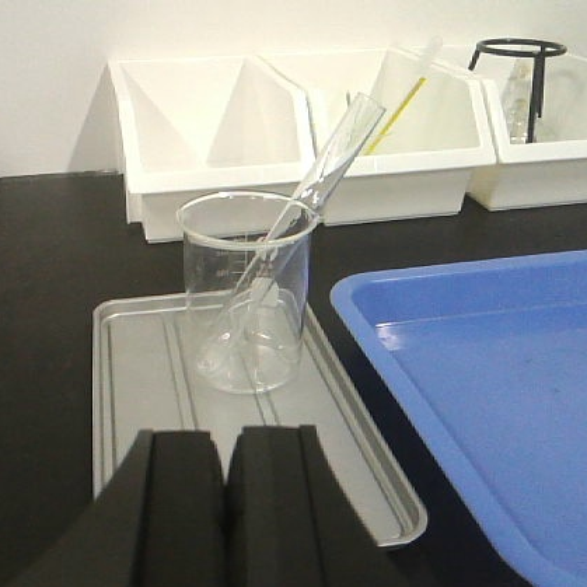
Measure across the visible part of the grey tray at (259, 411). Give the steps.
Real size ≈ 16.4 cm
Endpoints: (93, 382), (378, 433)
Size in the image = sqrt((378 - 93)^2 + (433 - 382)^2) = 290 px
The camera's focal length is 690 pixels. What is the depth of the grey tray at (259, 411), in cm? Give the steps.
Depth = focal length * real size / size in the image = 690 * 16.4 / 290 = 39.0 cm
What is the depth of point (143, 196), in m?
0.554
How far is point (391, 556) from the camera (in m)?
0.298
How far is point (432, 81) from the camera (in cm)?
65.3
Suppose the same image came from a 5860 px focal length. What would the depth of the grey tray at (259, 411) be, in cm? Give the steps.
Depth = focal length * real size / size in the image = 5860 * 16.4 / 290 = 331.4 cm
